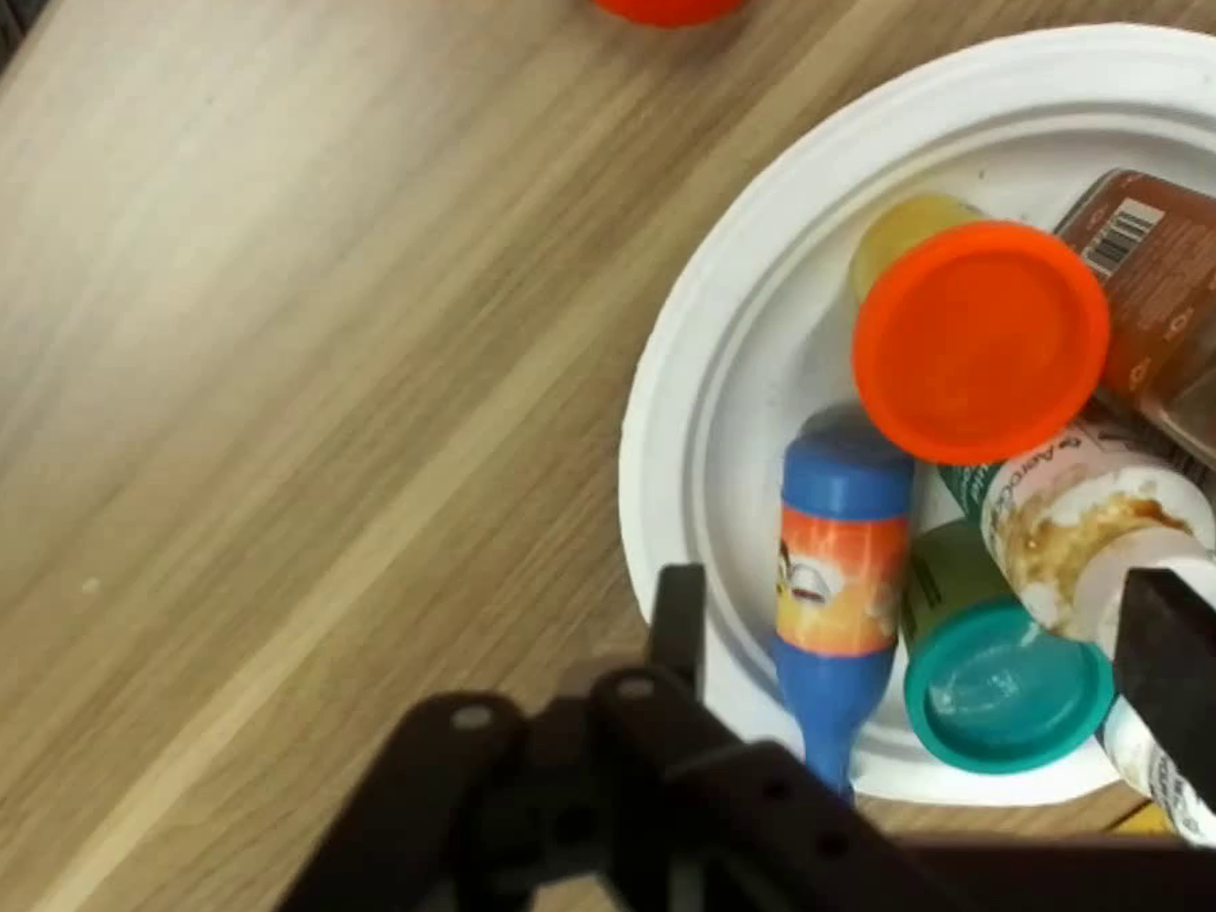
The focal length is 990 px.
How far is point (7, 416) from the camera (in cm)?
24.3
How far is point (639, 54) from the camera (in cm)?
22.2
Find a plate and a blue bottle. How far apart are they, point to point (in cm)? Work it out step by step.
Plate: at (664, 432), depth ≈ 24.1 cm
Blue bottle: at (841, 567), depth ≈ 23.7 cm
Difference across the image ≈ 5.4 cm
Depth difference = 24.1 - 23.7 = 0.4 cm
Distance = √(difference across the image² + depth difference²) = √(5.4² + 0.4²) = 5.4 cm
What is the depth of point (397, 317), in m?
0.242
